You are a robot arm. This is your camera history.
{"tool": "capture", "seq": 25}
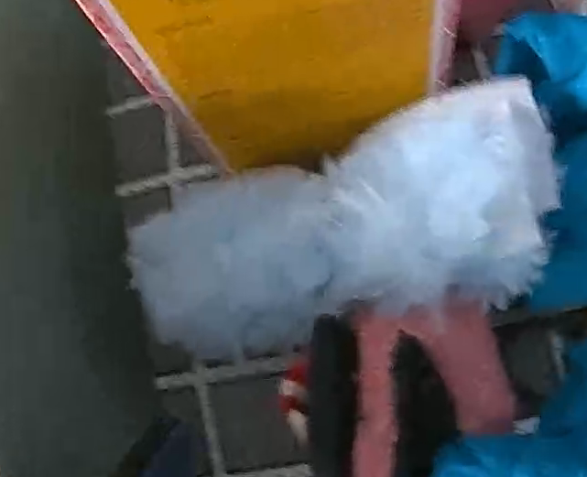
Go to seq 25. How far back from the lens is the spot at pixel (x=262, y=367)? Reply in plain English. Relative to the camera, the spot at pixel (x=262, y=367) sits at a depth of 0.208 metres.
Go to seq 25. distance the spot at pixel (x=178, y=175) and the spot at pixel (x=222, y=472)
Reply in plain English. The spot at pixel (x=178, y=175) and the spot at pixel (x=222, y=472) are 0.119 metres apart.
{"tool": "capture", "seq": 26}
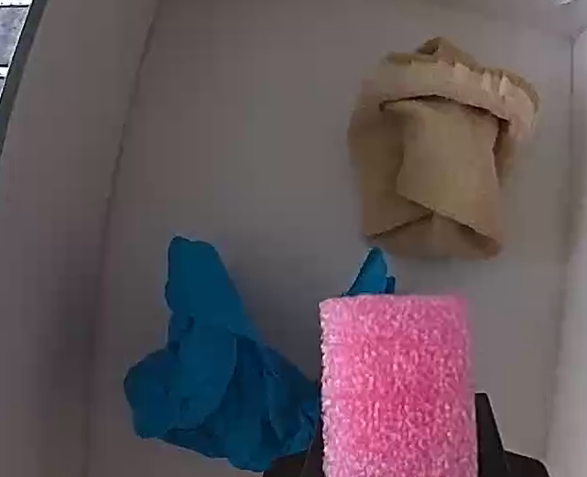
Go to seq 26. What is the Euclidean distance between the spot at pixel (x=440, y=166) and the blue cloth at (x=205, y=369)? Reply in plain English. The blue cloth at (x=205, y=369) lies at a distance from the spot at pixel (x=440, y=166) of about 0.106 metres.
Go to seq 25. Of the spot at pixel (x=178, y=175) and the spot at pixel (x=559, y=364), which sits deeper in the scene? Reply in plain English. In terms of distance to the camera, between the spot at pixel (x=178, y=175) and the spot at pixel (x=559, y=364) the larger belongs to the spot at pixel (x=178, y=175).
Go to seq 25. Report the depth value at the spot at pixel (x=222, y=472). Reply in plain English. The distance between the lens and the spot at pixel (x=222, y=472) is 0.201 metres.
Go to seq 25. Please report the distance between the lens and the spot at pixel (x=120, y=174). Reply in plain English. Along the camera's viewing axis, the spot at pixel (x=120, y=174) is 0.237 metres out.
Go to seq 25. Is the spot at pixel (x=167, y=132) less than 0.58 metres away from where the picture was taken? Yep.
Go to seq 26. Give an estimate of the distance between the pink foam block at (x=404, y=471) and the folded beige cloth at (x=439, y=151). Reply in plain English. As the crow flies, the pink foam block at (x=404, y=471) to the folded beige cloth at (x=439, y=151) is 0.139 metres.
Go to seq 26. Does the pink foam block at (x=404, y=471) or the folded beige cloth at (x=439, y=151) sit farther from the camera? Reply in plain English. From the camera's viewpoint, the farther of the pink foam block at (x=404, y=471) and the folded beige cloth at (x=439, y=151) is the folded beige cloth.
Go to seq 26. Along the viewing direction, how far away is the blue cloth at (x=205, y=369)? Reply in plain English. The camera is separated from the blue cloth at (x=205, y=369) by 0.173 metres.
